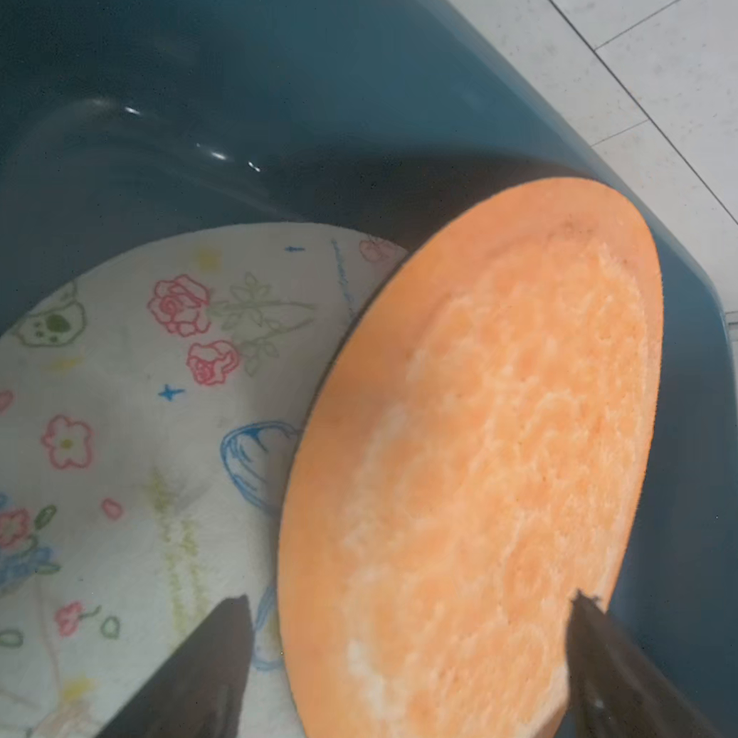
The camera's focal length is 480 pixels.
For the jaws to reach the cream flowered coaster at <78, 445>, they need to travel 7.8 centimeters left, 1.6 centimeters up and 2.6 centimeters forward.
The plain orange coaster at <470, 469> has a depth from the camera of 14.0 centimeters.
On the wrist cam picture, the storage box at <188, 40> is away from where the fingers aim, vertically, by 9.5 centimeters up.
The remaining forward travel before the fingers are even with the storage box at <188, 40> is 6.4 centimeters.
